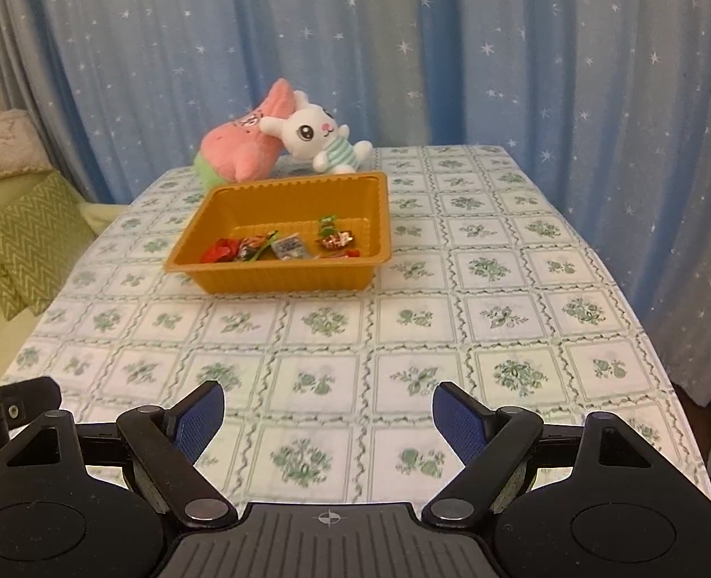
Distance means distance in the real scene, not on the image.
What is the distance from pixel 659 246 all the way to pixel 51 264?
5.913 feet

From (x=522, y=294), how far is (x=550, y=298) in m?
0.04

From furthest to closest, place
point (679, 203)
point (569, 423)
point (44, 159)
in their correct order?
point (44, 159) > point (679, 203) > point (569, 423)

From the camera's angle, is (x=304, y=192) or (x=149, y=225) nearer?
(x=304, y=192)

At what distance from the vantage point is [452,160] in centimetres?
81.5

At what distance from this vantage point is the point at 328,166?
71.2 centimetres

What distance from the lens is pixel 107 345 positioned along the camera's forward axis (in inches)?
18.15

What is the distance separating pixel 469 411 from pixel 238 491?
0.28m

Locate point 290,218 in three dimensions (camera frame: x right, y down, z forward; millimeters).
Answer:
(-99, -110, 637)

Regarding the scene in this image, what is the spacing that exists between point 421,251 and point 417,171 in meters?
0.27

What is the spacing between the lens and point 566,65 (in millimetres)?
762

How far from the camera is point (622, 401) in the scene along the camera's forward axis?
338 mm

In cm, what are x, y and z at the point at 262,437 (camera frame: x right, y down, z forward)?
(-8.2, 13.4, 35.4)

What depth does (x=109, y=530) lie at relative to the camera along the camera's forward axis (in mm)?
45

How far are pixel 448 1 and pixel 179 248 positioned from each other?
764 mm

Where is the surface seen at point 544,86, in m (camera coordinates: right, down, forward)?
(0.438, -0.458, 0.807)

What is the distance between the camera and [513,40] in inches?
28.90

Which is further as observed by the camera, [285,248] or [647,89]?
[647,89]

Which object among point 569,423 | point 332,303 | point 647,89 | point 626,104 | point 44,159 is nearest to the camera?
point 569,423

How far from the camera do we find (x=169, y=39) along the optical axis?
3.020ft

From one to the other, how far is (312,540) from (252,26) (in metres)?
1.16

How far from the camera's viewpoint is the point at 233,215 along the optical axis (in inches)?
25.14

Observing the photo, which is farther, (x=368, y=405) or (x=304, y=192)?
(x=304, y=192)
